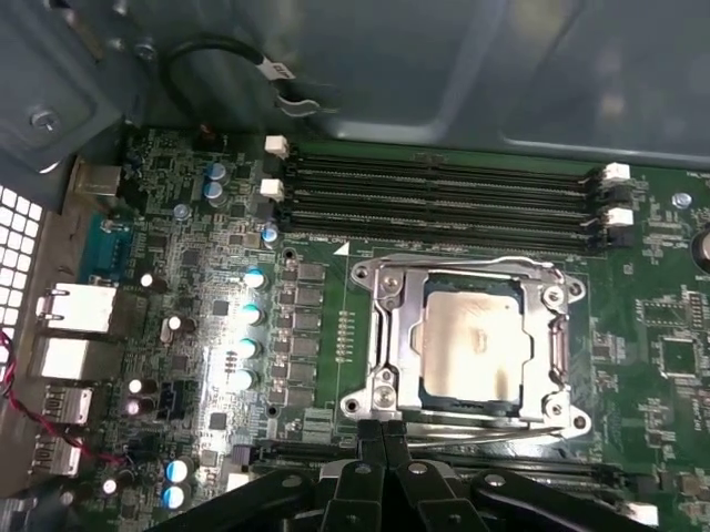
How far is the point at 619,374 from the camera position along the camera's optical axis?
0.18 metres

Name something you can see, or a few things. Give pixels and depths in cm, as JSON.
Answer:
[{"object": "motherboard", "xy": [323, 367], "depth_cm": 18.3}, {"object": "closed cpu cover", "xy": [383, 334], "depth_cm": 18.2}]

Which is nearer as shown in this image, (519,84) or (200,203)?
(519,84)

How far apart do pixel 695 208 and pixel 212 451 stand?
239 mm

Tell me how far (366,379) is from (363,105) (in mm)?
115

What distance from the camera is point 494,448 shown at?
0.18m

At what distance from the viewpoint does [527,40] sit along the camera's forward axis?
0.462ft

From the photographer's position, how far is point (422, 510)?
0.09 meters

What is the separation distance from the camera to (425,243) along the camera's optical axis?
19.5cm

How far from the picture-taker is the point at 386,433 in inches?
5.58

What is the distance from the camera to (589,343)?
18.8 centimetres

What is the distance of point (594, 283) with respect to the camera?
194mm

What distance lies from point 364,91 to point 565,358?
13.7 cm

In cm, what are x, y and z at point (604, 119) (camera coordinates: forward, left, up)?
(17.9, -10.3, 6.2)

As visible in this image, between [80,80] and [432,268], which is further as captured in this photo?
[432,268]

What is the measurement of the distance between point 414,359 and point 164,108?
0.489 feet

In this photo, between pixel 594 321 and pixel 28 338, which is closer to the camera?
pixel 28 338

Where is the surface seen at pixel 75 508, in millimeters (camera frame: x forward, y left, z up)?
(168, 106, -91)
